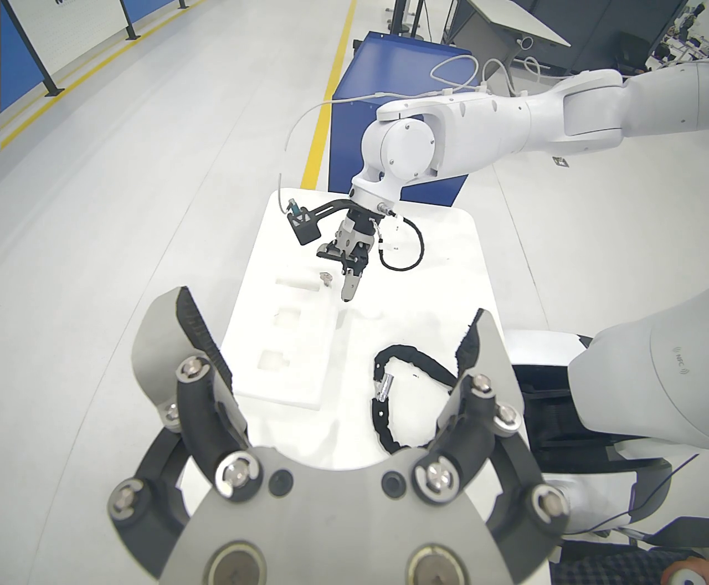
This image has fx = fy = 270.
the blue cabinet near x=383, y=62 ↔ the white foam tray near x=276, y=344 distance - 968 millimeters.
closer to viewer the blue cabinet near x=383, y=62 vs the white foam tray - The white foam tray.
